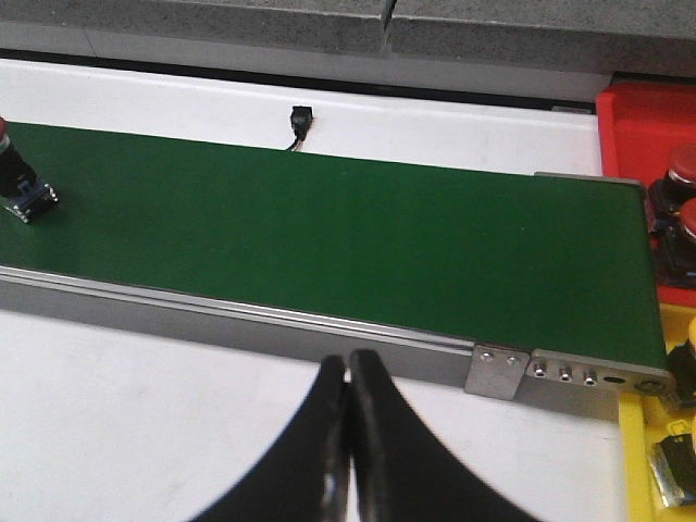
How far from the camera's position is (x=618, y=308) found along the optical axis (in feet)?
1.091

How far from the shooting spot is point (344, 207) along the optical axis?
15.72 inches

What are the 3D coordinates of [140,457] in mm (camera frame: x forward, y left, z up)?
(365, 138, -141)

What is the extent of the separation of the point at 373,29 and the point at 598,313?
34.0 centimetres

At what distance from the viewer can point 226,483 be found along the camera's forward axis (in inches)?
13.83

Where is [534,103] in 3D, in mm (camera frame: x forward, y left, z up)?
(558, -196, 150)

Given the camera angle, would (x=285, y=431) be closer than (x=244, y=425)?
Yes

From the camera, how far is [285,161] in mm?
434

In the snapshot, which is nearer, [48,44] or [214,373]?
[214,373]

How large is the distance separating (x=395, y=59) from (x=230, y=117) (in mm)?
188

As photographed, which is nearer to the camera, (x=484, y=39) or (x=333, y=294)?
(x=333, y=294)

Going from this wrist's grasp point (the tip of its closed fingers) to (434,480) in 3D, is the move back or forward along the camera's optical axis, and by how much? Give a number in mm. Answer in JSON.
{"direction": "back", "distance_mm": 49}

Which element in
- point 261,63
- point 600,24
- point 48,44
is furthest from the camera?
point 48,44

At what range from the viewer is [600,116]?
19.79 inches

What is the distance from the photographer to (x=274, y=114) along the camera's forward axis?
58.4 cm

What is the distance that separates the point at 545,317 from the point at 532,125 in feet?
0.914

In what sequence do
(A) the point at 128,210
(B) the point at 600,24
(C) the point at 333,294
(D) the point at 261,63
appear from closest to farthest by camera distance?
(C) the point at 333,294, (A) the point at 128,210, (B) the point at 600,24, (D) the point at 261,63

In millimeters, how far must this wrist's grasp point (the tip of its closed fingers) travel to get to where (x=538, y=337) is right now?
237

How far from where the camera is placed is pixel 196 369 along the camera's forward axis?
403 millimetres

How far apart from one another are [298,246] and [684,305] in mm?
271

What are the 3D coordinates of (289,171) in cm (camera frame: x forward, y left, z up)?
(42.6, 4.4, 6.2)

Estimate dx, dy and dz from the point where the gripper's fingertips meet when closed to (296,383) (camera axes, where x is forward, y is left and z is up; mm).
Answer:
(275, 38, -66)

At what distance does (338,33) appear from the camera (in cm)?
53.4

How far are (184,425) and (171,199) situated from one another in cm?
16.8

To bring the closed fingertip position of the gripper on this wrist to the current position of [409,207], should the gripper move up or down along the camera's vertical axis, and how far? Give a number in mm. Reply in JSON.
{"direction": "up", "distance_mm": 62}

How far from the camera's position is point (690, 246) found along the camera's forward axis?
0.375m

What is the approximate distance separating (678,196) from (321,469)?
1.417ft
